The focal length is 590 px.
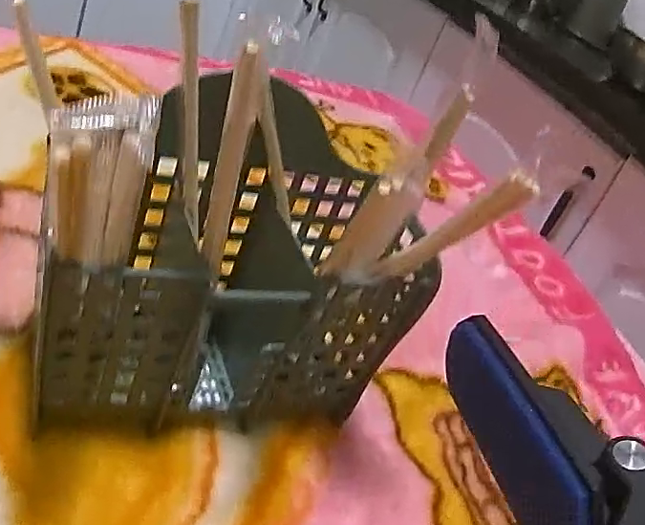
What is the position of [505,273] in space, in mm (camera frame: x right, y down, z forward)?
(178, 14, 556)

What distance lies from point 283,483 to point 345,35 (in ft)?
3.226

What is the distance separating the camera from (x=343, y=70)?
110.4cm

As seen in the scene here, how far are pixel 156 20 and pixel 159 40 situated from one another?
0.063 metres

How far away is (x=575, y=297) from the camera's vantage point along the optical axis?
571mm

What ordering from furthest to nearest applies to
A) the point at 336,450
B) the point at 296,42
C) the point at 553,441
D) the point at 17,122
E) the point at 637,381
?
the point at 296,42
the point at 637,381
the point at 17,122
the point at 336,450
the point at 553,441

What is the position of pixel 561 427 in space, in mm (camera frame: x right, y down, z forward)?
(39, 27, 86)

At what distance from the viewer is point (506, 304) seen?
0.511 metres

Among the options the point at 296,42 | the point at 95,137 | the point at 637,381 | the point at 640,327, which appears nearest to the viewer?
the point at 95,137

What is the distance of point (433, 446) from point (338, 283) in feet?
0.519

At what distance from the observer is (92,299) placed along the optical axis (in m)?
0.208

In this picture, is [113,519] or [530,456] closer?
[530,456]

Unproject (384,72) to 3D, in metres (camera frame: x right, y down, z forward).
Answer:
(0.116, -0.328, 0.997)

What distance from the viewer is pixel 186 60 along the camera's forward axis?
228 millimetres

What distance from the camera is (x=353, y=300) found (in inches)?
10.50

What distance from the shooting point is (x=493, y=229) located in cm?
61.3

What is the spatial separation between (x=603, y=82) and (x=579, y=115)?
5.2 centimetres

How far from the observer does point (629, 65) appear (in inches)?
28.00

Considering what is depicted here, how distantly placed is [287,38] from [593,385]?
40.77 inches

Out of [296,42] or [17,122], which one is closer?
[17,122]

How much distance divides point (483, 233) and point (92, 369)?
17.90 inches

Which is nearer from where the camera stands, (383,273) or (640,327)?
(383,273)

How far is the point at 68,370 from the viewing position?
231 millimetres
